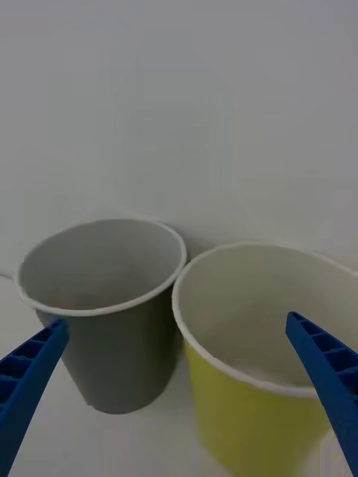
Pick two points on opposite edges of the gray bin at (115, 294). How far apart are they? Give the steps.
Real size ~ 27.1 cm
Opposite edges: (77, 227), (169, 378)
Size in pixels = sqrt((169 - 77)**2 + (378 - 227)**2) = 177 px
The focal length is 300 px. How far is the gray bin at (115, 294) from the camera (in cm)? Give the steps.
Depth = focal length * real size / size in pixels = 300 * 27.1 / 177 = 45.9 cm
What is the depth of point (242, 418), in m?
0.26
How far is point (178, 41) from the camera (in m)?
0.33
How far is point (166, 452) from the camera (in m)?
0.37
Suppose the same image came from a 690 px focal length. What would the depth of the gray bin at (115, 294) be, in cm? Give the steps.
Depth = focal length * real size / size in pixels = 690 * 27.1 / 177 = 105.6 cm
